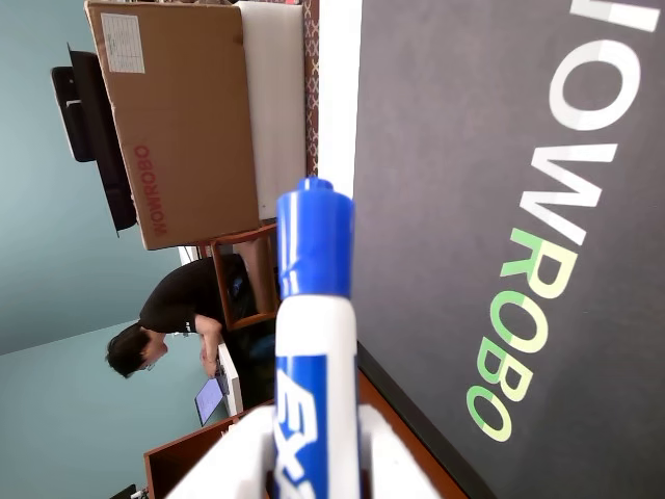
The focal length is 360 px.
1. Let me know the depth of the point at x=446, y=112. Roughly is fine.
About 10 inches from the camera.
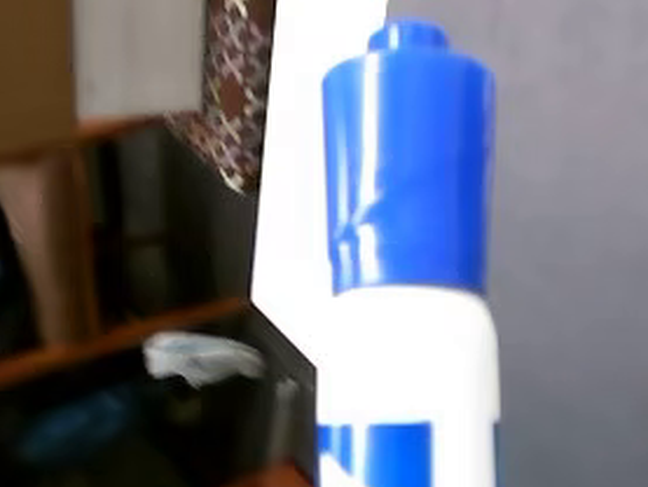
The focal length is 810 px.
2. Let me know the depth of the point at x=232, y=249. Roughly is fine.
About 84 inches from the camera.
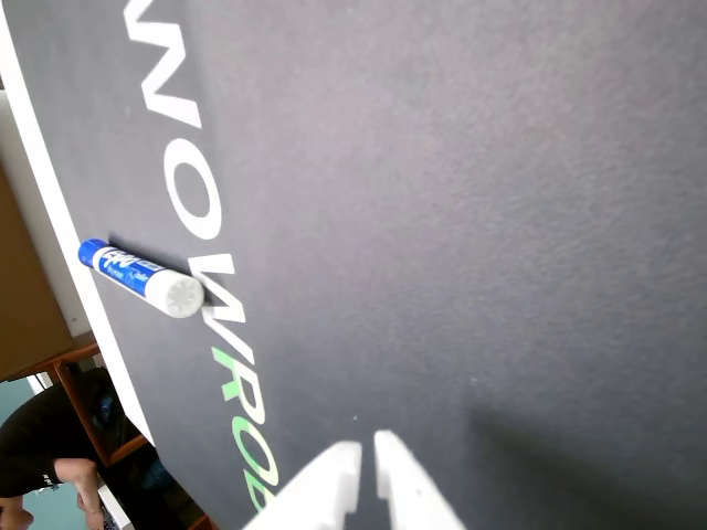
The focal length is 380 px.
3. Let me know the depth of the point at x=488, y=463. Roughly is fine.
About 4 inches from the camera.
